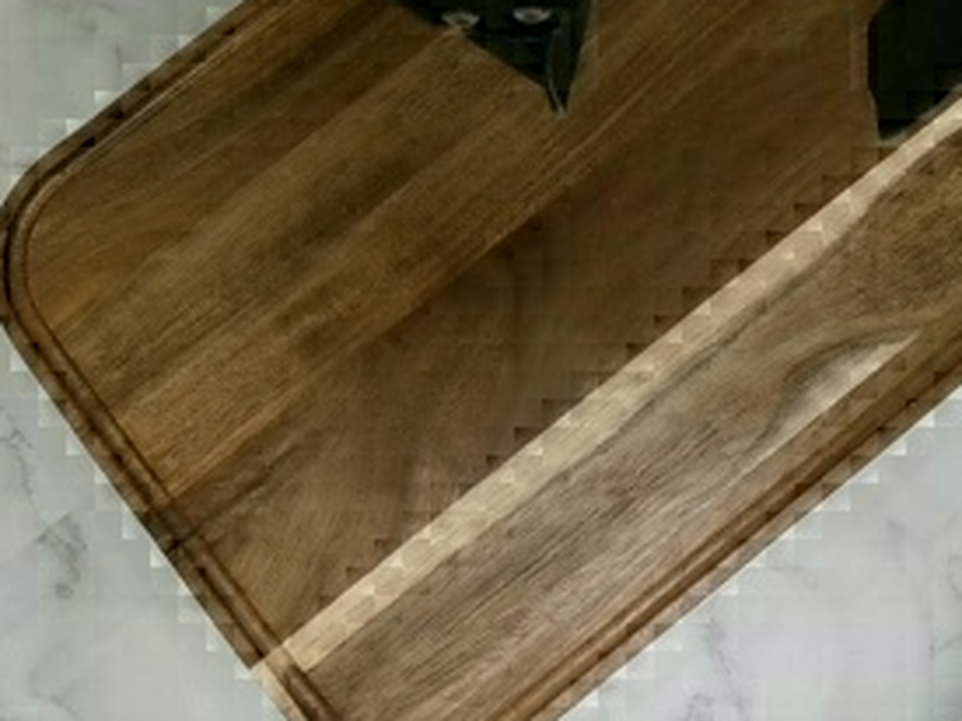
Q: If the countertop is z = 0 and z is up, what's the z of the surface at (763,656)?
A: roughly 0.0 inches
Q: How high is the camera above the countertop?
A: roughly 17.7 inches
